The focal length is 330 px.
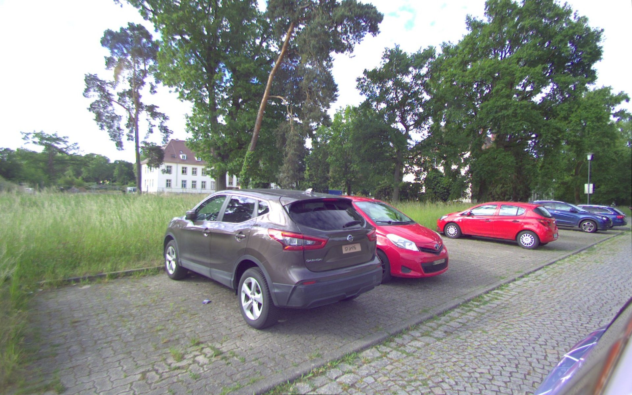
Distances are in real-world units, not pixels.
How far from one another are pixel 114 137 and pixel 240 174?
22.7m

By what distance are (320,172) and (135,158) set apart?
2967 centimetres

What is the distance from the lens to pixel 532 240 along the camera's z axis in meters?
10.6

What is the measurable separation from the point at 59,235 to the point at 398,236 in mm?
6273

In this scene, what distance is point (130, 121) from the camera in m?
42.9

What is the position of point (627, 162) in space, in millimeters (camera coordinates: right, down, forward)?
(64226, -6027, 66392)

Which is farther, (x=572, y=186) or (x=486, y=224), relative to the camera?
(x=572, y=186)

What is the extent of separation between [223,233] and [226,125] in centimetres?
2595

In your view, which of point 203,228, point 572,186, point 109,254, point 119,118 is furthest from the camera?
point 572,186

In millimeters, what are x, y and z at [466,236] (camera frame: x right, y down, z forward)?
(6066, 1626, 12779)

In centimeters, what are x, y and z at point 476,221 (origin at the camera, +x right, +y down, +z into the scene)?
(598, 95, 1190)

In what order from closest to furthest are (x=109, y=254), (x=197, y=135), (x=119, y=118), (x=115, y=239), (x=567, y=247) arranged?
(x=109, y=254) < (x=115, y=239) < (x=567, y=247) < (x=197, y=135) < (x=119, y=118)

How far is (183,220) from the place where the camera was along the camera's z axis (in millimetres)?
5474

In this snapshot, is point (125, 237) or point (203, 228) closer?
point (203, 228)

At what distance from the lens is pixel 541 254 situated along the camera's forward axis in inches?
366

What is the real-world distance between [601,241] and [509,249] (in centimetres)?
591

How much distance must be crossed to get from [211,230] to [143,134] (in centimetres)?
4321

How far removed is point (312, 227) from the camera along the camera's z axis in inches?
142

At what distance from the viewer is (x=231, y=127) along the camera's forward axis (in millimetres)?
30222

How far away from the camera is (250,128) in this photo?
32.9 m

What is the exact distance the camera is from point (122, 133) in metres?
41.6

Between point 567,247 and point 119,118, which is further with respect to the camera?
point 119,118

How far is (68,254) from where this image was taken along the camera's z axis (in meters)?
5.85
